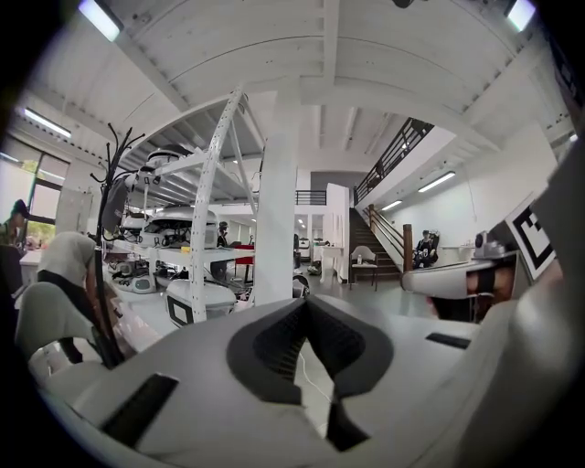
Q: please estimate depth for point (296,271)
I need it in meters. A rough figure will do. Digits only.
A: 3.38
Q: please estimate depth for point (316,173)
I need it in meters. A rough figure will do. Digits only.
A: 6.33
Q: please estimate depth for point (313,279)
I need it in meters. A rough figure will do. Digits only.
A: 2.84
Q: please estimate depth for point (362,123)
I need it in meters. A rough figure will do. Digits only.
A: 4.20
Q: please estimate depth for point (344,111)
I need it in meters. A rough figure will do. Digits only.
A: 3.87
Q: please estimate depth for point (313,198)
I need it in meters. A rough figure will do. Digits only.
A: 6.21
